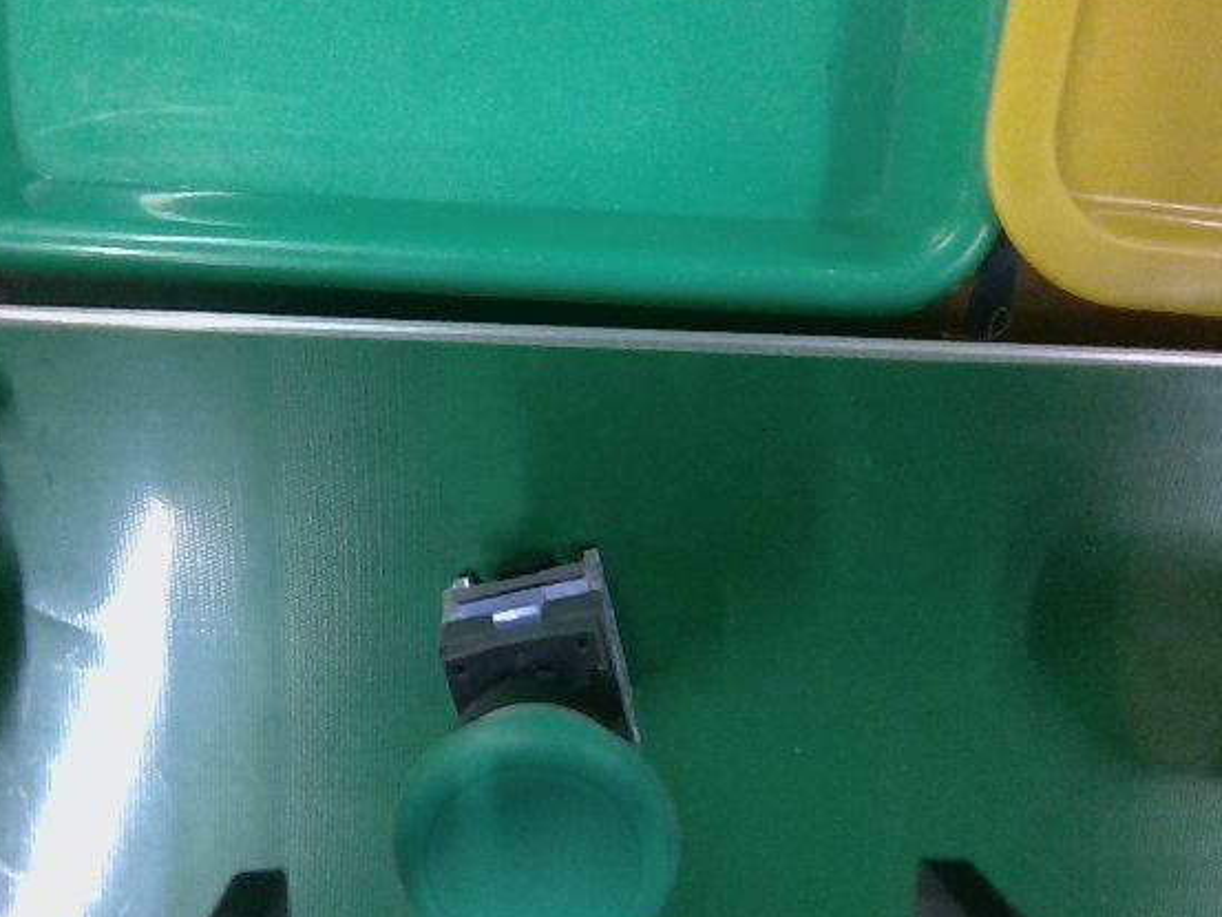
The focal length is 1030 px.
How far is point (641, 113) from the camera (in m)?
0.24
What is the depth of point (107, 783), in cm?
21.4
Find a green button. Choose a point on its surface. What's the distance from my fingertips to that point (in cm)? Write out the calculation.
Where the fingertips would meet: pixel (595, 887), depth ≈ 16.0 cm
Green button: pixel (538, 825), depth ≈ 14.4 cm
Forward = object depth - fingertip depth = 14.4 - 16.0 = -1.6 cm
Right of the fingertips ≈ -0.9 cm
Down from the fingertips ≈ -1.5 cm
Straight-line distance = √(forward² + right² + down²) = √((-1.6)² + (-0.9)² + (-1.5)²) = 2.4 cm
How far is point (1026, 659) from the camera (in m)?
0.20
